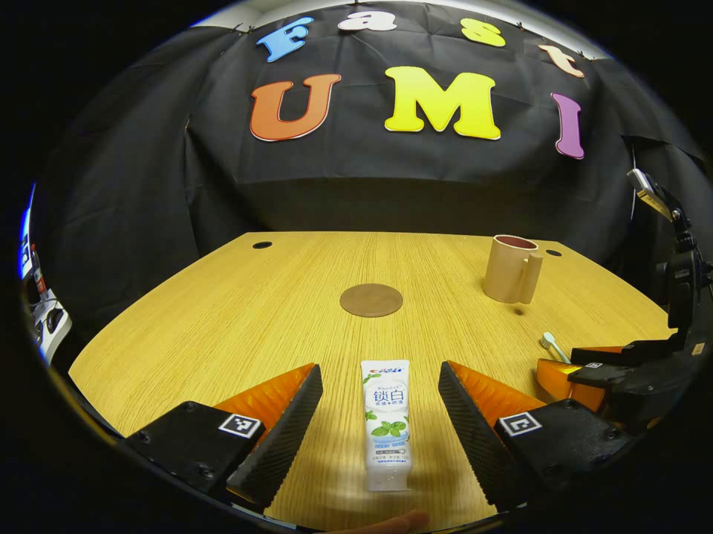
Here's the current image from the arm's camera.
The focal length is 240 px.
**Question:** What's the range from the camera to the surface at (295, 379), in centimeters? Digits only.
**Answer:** 12.3

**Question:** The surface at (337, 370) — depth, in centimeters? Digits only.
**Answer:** 20.6

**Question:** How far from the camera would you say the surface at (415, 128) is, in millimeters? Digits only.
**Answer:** 524

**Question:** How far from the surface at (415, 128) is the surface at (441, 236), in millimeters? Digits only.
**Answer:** 353

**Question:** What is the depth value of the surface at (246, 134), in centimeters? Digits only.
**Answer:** 54.8

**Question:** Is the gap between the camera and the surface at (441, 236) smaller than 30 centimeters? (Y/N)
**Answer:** N

